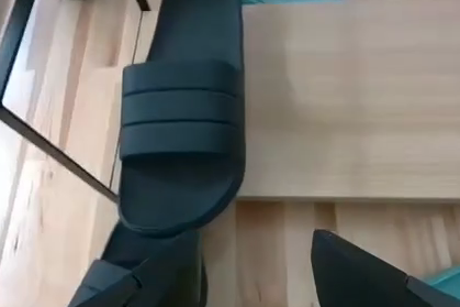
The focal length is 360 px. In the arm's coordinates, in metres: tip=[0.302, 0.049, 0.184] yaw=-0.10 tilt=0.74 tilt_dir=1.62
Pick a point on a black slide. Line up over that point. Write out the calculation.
Black slide: pixel (179, 150)
Where the gripper would land: (278, 299)
Offset right in the image ≈ -0.060 m
Offset up in the image ≈ 0.090 m
Image right, in the arm's axes = (cos(yaw), sin(yaw)) = (cos(-0.10), sin(-0.10)) = (0.995, -0.100)
Image up, in the arm's axes = (-sin(yaw), cos(yaw)) = (0.100, 0.995)
Move = offset right × image right + offset up × image up = -0.060 × (0.995, -0.100) + 0.090 × (0.100, 0.995) = (-0.051, 0.096) m
Target = tip + move = (0.302, 0.049) + (-0.051, 0.096) = (0.251, 0.145) m
Distance to move = √((-0.051)² + 0.096²) = 0.109 m
Lined up to begin with (within 0.02 m)? 0.109 ≥ 0.02, so no
